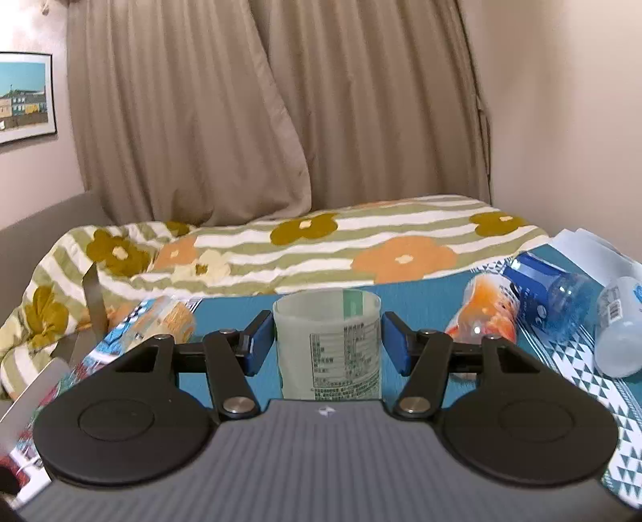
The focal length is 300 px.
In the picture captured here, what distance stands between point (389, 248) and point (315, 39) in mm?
1043

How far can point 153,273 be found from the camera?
1.031 m

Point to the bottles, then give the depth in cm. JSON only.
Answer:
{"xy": [542, 301], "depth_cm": 20.5}

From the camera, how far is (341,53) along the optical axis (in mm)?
1195

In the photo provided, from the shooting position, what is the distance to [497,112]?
1.049 meters

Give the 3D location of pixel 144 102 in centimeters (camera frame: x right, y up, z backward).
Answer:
(-96.5, 78.9, -124.0)

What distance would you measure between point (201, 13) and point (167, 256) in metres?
1.227

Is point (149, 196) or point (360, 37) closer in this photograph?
point (360, 37)

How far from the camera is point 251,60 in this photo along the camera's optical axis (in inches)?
44.75

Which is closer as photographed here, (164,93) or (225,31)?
(225,31)

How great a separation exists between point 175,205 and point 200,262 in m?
0.630

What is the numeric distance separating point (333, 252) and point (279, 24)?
1.100 meters

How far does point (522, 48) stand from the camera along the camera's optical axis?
2.360ft

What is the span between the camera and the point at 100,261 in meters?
0.977

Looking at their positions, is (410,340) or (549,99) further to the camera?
(549,99)

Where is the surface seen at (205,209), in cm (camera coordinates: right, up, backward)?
(-66.6, 23.2, -156.9)

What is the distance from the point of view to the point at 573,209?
0.715 meters

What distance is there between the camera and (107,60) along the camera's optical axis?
42.98 inches
